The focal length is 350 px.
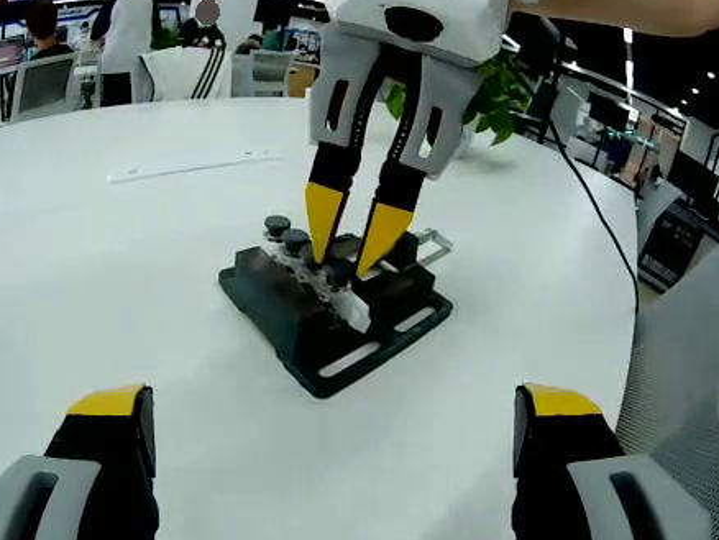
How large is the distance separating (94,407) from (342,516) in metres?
0.129

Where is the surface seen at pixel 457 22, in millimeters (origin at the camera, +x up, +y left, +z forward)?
(84, -36, 95)

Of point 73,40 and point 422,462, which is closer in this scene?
point 422,462

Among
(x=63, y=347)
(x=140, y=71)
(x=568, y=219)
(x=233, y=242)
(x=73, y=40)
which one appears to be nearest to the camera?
(x=63, y=347)

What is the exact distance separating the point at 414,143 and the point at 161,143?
1.798 feet

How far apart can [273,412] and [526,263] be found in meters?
0.362

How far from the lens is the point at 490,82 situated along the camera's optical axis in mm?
657

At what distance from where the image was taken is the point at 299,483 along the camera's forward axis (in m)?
0.154

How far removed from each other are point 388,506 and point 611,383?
0.799ft

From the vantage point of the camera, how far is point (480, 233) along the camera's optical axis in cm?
45.9

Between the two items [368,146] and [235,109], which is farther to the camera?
[235,109]

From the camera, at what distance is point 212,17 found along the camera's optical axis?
2543mm

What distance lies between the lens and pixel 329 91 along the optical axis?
0.159 m

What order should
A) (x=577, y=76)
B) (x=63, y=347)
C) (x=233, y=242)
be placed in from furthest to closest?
1. (x=577, y=76)
2. (x=233, y=242)
3. (x=63, y=347)

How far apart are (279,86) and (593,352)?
9.810 feet

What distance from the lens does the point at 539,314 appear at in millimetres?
326

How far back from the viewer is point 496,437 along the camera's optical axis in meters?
0.199

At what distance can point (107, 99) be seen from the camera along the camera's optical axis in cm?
150.7

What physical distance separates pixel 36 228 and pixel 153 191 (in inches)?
6.45

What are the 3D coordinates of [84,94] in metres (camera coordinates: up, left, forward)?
(1.318, 2.086, 1.780)

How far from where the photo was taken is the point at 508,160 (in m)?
0.991

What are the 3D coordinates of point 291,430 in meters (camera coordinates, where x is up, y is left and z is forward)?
(-0.092, 0.037, 0.180)

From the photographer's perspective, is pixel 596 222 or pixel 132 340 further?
pixel 596 222
